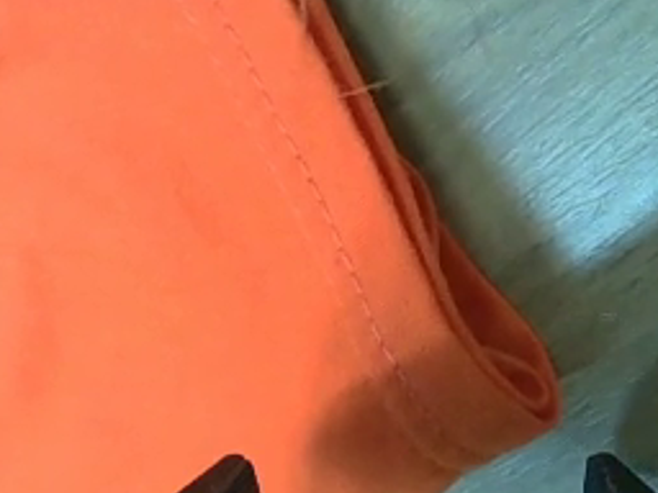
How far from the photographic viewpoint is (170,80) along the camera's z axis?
0.183m

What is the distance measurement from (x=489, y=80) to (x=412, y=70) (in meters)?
0.013

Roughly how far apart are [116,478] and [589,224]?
12.3cm

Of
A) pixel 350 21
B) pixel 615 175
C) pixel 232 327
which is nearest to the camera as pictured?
pixel 615 175

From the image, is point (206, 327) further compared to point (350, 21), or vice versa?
point (206, 327)

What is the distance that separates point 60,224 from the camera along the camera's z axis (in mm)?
209

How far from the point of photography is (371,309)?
0.518 ft

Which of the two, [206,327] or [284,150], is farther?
[206,327]

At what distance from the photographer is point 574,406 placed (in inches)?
5.94

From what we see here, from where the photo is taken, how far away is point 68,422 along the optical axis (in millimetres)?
223

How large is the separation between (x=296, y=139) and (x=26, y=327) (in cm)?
9.0

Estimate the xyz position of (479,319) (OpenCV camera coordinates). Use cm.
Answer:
(2.3, 1.1, 15.1)

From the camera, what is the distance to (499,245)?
0.153 meters

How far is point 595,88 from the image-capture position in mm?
139

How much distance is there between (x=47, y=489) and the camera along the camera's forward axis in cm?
23.3

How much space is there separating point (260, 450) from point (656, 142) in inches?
3.70

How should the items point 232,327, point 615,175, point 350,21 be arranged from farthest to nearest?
1. point 232,327
2. point 350,21
3. point 615,175

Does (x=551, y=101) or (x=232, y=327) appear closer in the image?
(x=551, y=101)

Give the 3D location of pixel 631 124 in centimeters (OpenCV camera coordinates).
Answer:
(4.1, -1.7, 13.7)

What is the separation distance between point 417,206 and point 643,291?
0.117 feet

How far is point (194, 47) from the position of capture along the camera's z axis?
0.583ft

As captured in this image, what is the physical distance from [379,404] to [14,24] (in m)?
0.102

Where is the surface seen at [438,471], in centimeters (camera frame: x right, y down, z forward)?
(1.7, 3.5, 15.6)
